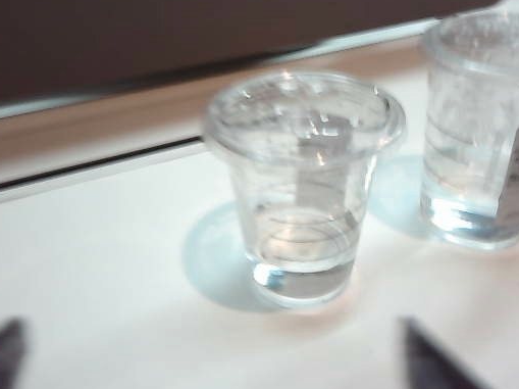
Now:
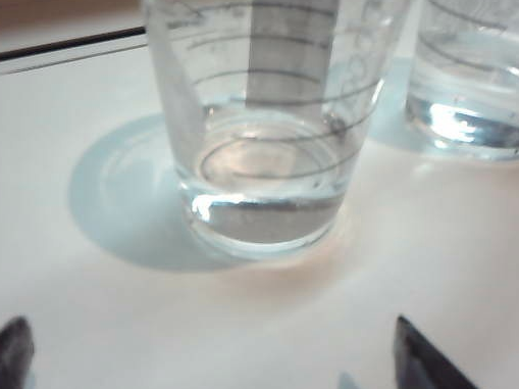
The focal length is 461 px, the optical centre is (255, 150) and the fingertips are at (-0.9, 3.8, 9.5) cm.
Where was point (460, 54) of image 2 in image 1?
[444, 174]
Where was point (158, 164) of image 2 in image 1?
[237, 238]
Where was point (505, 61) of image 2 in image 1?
[472, 183]
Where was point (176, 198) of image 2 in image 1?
[246, 263]
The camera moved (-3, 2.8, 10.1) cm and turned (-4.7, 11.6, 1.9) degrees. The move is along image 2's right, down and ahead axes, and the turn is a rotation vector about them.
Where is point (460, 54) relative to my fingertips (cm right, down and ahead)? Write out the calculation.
In image 1: (444, 174)
Lens distortion: small
With the camera's turn undone = (444, 174) rotated by (4.7, -11.6, -1.9) degrees = (342, 131)
Disparity in x = 342 - 460 = -118 px
Pixels from centre = 342 - 255 = 87 px
Depth = (focal length * move right - pixels from centre * move ahead) / disparity = (461 * (-3) - 87 * 10.1) / (-118) = (-1383 - 878.7) / (-118) = -2261.7 / (-118) = 19.2 cm
Right of the camera = (x - centre x) * depth / focal length = (460 - 255) * 19.2 / 461 = 8.5 cm
Down from the camera = (y - centre y) * depth / focal length = (54 - 150) * 19.2 / 461 = -4.0 cm
From the fingertips = (right, down, depth) - fingertips = (8.5, -4.0, 19.2) - (-0.9, 3.8, 9.5) = (9.4, -7.8, 9.7) cm
Between the fingers? no
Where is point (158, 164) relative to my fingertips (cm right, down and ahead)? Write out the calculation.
In image 1: (237, 238)
Lens distortion: small
With the camera's turn undone = (237, 238) rotated by (4.7, -11.6, -1.9) degrees = (145, 203)
Disparity in y = 203 - 164 = 39 px
Pixels from centre = 203 - 150 = 53 px
Depth = (focal length * move down - pixels from centre * move ahead) / disparity = (461 * 2.8 - 53 * 10.1) / 39 = (1290.8 - 535.3) / 39 = 755.5 / 39 = 19.4 cm
Right of the camera = (x - centre x) * depth / focal length = (158 - 255) * 19.4 / 461 = -4.1 cm
Down from the camera = (y - centre y) * depth / focal length = (164 - 150) * 19.4 / 461 = 0.6 cm
From the fingertips = (right, down, depth) - fingertips = (-4.1, 0.6, 19.4) - (-0.9, 3.8, 9.5) = (-3.2, -3.2, 9.9) cm
Between the fingers? no
